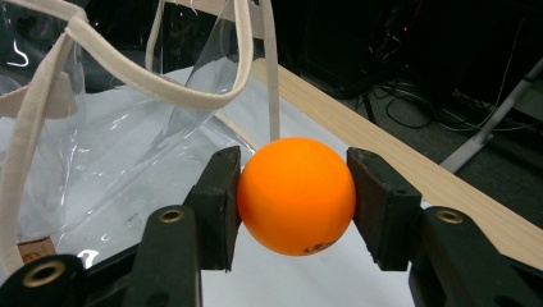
How far back from the lens is the orange ball located at (295, 195)?
77 millimetres
Roughly how much farther back than the surface at (506, 246) is the surface at (359, 136)?
119 millimetres
Farther one, the surface at (356, 101) or the surface at (154, 191)?
The surface at (356, 101)
Let me check the distance from the surface at (359, 136) to the orange ball located at (295, 195).
367 millimetres
Camera-to-surface at (185, 181) range?
304 millimetres
how far away is the surface at (154, 191) from the surface at (471, 39)
1497 millimetres
At what distance from the camera does the surface at (413, 90) appear?
1755 millimetres
Is it more than 500 millimetres from the camera to the surface at (471, 39)? Return a boolean.
True
